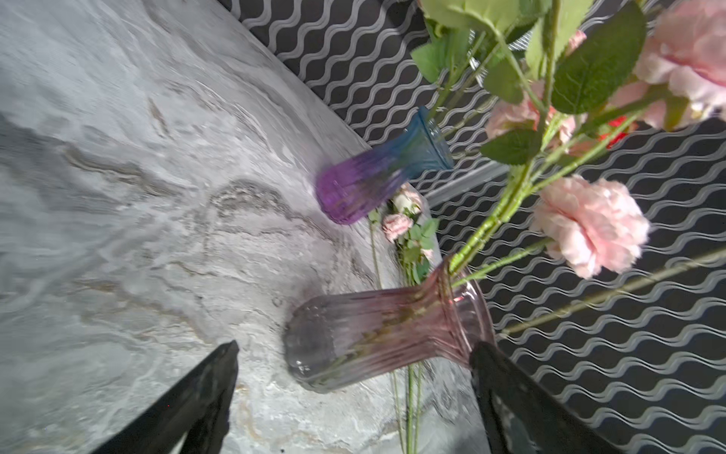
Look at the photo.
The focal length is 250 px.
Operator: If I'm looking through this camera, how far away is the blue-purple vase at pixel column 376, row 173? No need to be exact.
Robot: About 41cm
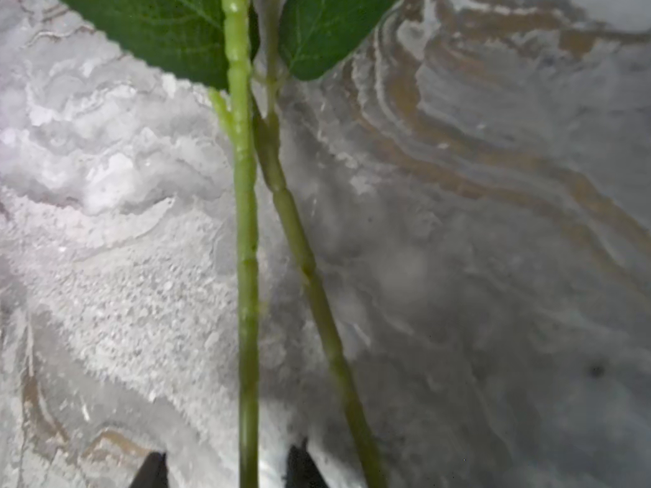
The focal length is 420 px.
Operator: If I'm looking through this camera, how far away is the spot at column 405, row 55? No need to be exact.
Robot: About 10cm
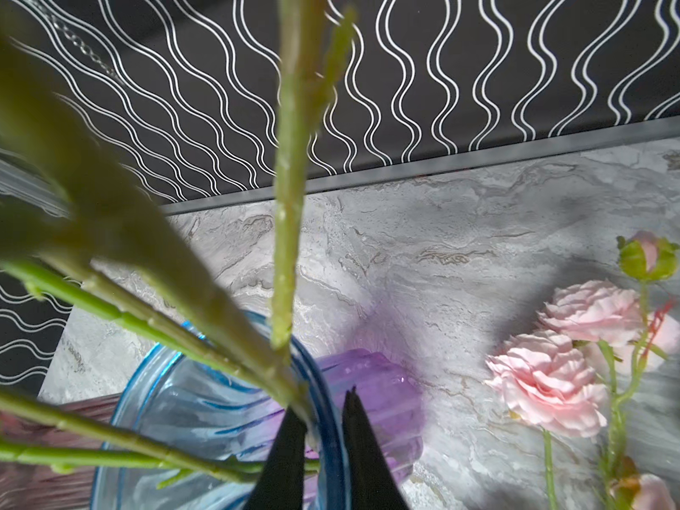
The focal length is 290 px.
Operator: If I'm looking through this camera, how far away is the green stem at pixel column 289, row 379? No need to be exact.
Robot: About 9cm
